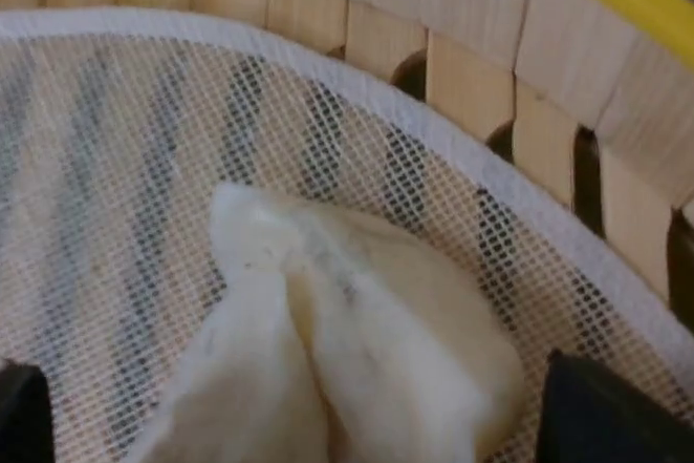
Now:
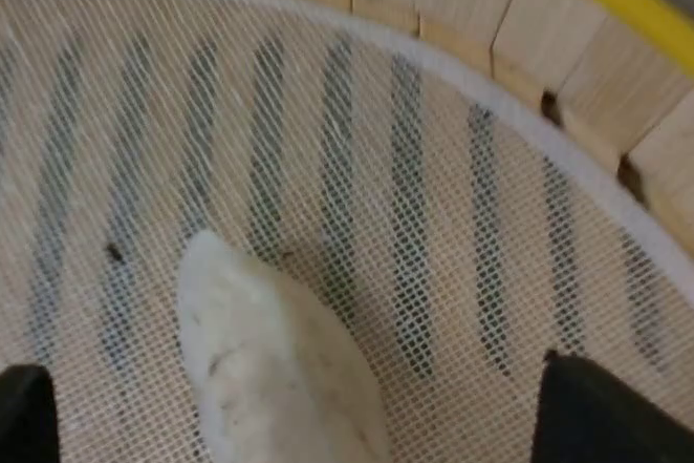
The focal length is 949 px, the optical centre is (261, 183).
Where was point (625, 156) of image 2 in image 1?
[678, 212]
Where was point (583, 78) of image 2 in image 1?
[621, 112]
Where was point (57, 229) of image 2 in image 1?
out of view
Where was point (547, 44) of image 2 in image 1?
[575, 69]
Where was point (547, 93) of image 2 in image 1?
[583, 129]
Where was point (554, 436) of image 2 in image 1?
on the gripper
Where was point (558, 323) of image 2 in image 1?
hidden
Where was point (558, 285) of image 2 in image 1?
hidden
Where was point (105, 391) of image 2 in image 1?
out of view
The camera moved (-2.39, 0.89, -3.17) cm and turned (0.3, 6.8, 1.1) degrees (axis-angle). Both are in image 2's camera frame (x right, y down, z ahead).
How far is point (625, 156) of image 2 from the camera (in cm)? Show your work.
In image 1: (678, 212)
Lens distortion: small
With the camera's turn undone = (678, 212) rotated by (-0.3, -6.8, -1.1) degrees = (550, 209)
Shift in x = 550 − 625 = -75 px
Pixels from centre = 550 − 261 = 289 px
Depth = (focal length × move right − pixels from centre × move ahead) / shift = (949 × (-2.39) − 289 × (-3.17)) / (-75) = (-2268.11 − (-916.13)) / (-75) = -1351.98 / (-75) = 18.0 cm
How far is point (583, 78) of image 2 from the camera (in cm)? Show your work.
In image 1: (621, 112)
Lens distortion: small
With the camera's turn undone = (621, 112) rotated by (-0.3, -6.8, -1.1) degrees = (496, 114)
Shift in x = 496 − 583 = -87 px
Pixels from centre = 496 − 261 = 235 px
Depth = (focal length × move right − pixels from centre × move ahead) / shift = (949 × (-2.39) − 235 × (-3.17)) / (-87) = (-2268.11 − (-744.95)) / (-87) = -1523.16 / (-87) = 17.5 cm
